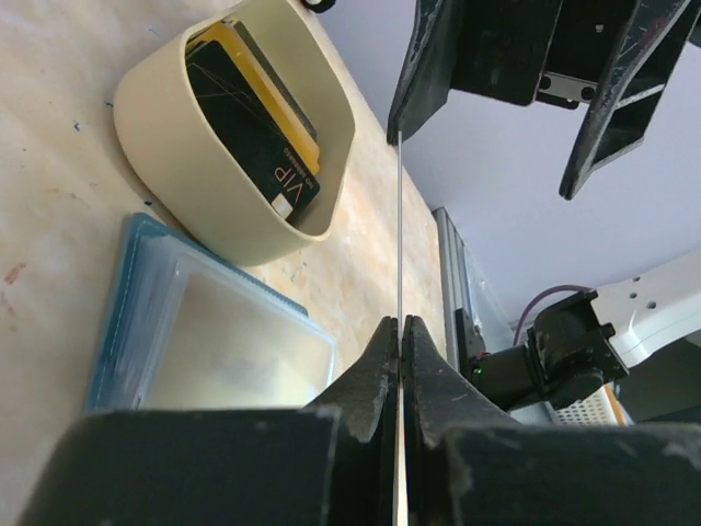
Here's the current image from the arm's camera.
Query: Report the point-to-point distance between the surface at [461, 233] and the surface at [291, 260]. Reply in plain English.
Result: Close to 52.6cm.
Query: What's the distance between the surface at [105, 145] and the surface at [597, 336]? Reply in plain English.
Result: That's roughly 39.9cm.
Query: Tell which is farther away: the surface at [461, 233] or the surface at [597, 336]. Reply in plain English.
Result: The surface at [461, 233] is further.
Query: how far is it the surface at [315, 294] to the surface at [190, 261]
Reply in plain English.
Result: Approximately 12.4cm.
